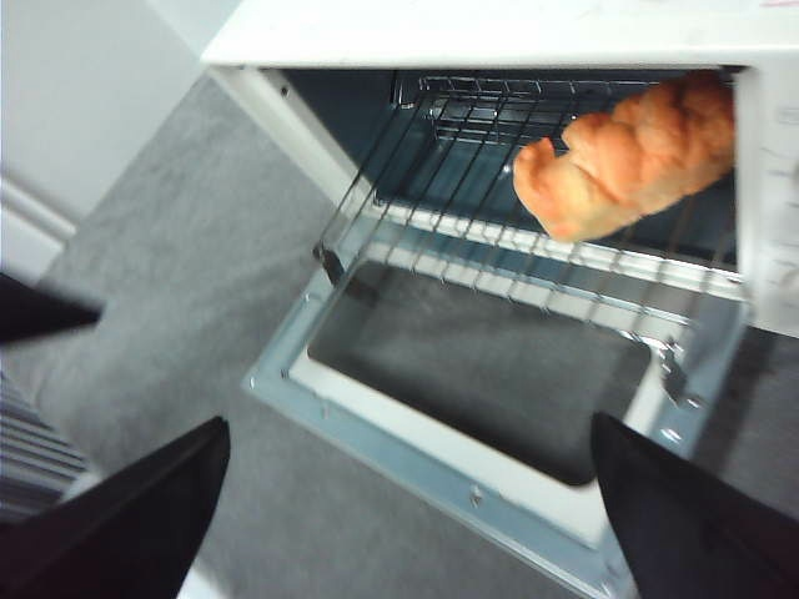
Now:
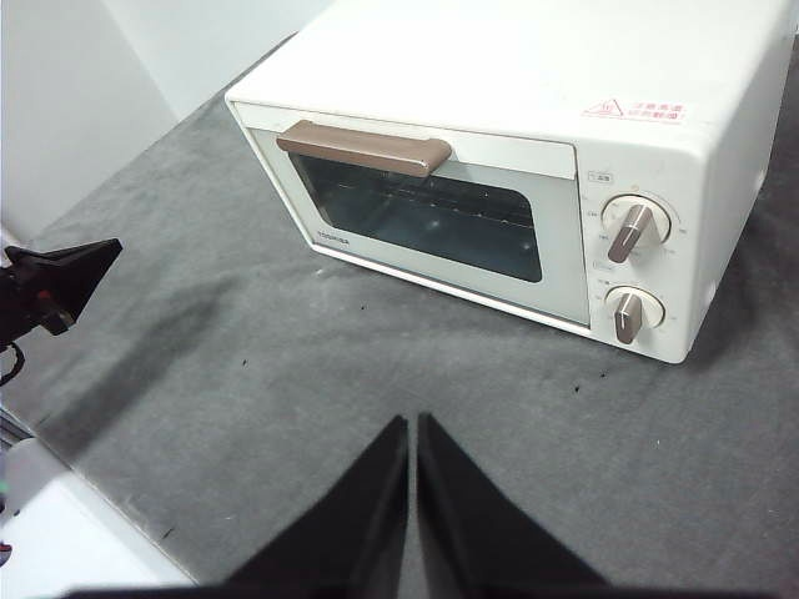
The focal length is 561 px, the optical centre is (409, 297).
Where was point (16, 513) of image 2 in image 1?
hidden
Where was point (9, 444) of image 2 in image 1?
[71, 484]
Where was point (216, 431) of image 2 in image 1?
[276, 465]
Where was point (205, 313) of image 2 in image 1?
[252, 313]
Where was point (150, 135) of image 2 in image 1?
[183, 91]
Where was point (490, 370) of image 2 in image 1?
[603, 372]
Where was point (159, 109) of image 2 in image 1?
[186, 60]
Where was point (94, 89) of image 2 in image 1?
[116, 52]
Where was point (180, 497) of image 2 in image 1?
[247, 550]
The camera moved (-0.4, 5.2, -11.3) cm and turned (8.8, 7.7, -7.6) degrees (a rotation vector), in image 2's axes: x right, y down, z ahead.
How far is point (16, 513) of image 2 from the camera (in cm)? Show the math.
Same point in image 1: hidden, so can't triangulate
Depth by eye ≈ 48.9 cm
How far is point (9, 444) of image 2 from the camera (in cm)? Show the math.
Same point in image 1: (71, 484)
Lens distortion: small
With the camera's turn undone = (71, 484) rotated by (-8.8, -7.7, 7.6) degrees = (-102, 550)
Disparity in x = -102 - 9 = -111 px
Pixels from centre = -102 - 409 = -511 px
Depth = (focal length × move right - pixels from centre × move ahead) / disparity = (561 × (-0.4) - (-511) × (-11.3)) / (-111) = (-224.4 - 5774.3) / (-111) = -5998.7 / (-111) = 54.0 cm
